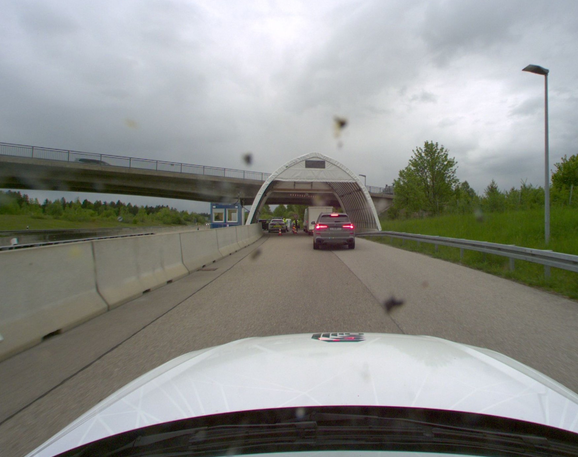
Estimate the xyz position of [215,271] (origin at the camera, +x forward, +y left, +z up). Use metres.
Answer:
(9.69, 2.04, -1.21)

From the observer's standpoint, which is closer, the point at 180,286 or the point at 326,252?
the point at 180,286

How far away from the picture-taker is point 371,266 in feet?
30.5

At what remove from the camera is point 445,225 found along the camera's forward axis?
17.5 metres

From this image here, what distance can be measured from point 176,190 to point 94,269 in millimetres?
36540

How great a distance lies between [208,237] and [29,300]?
23.8 feet

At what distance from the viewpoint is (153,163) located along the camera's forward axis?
3692 centimetres

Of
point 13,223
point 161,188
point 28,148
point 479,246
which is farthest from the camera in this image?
point 13,223

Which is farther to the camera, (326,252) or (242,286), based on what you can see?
(326,252)

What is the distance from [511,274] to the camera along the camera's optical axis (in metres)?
7.00

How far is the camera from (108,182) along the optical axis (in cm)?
3677

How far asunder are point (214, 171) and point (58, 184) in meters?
16.5

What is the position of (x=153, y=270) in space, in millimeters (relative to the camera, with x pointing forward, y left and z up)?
(7776, 2965, -908)

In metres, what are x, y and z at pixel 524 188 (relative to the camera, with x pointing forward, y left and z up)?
(22.17, -18.10, 3.00)

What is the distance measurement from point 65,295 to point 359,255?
907cm

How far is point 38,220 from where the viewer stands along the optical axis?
294 feet

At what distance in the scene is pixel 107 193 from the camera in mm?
46049

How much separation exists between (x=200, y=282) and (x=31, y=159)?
32693 mm

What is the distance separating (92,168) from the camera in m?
34.3

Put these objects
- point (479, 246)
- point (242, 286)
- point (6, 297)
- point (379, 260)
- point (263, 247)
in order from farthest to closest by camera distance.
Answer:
1. point (263, 247)
2. point (379, 260)
3. point (479, 246)
4. point (242, 286)
5. point (6, 297)

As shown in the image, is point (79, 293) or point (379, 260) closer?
point (79, 293)

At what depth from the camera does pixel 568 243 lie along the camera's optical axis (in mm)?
8080

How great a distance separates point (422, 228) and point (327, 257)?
10.0 meters
